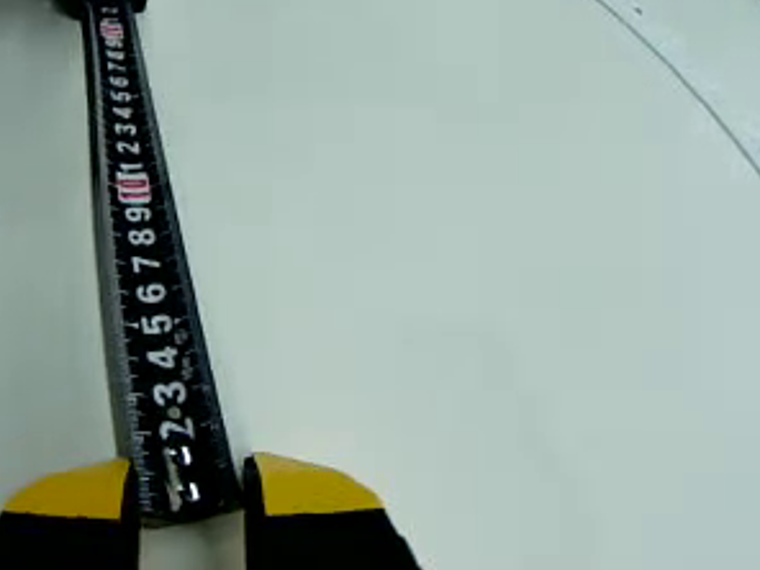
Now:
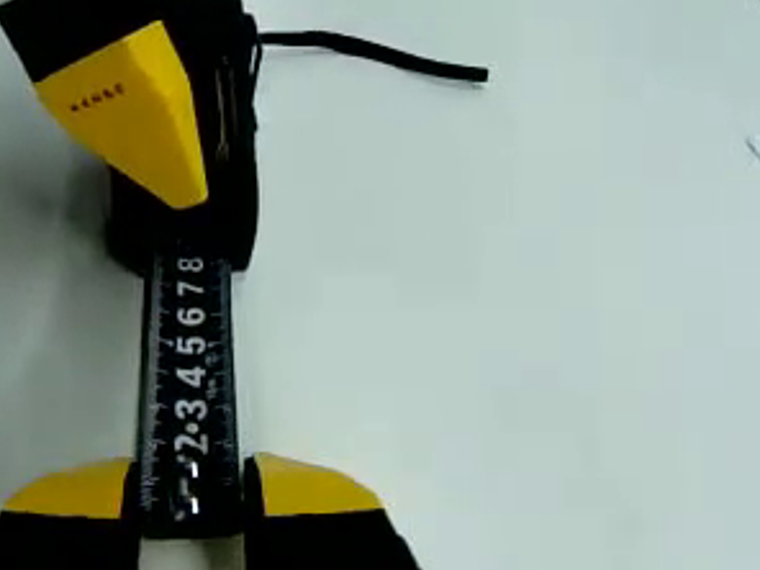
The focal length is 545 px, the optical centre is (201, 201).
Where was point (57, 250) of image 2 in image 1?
[22, 21]
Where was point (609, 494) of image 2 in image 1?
[407, 123]
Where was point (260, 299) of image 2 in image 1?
[155, 28]
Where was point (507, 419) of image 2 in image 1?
[321, 78]
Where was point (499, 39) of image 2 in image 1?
out of view
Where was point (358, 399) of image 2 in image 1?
[218, 66]
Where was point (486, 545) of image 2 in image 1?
[312, 136]
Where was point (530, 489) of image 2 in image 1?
[341, 112]
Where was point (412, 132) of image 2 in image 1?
out of view
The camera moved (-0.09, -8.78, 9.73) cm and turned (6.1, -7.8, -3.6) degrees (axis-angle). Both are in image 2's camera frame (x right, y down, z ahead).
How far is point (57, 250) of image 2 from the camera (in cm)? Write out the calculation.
Same point in image 1: (22, 21)
Lens distortion: too large to triangulate
Depth ~ 18.7 cm
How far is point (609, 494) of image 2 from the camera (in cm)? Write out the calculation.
Same point in image 1: (407, 123)
Lens distortion: too large to triangulate
Depth ~ 10.5 cm
